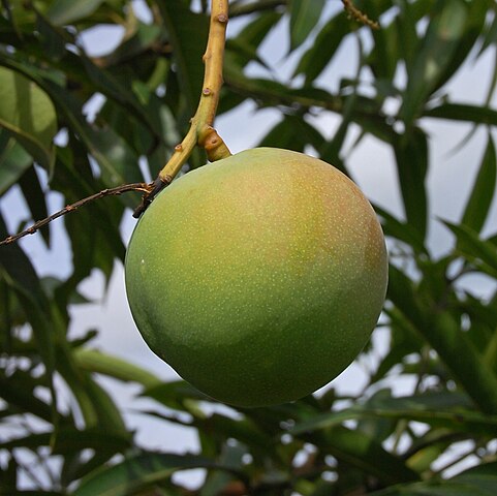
the unripe mango at pixel (257, 276) aperture needed:
10.0 centimetres
farther from camera (the dark green leaf at pixel (413, 178) vs the unripe mango at pixel (257, 276)):
the dark green leaf
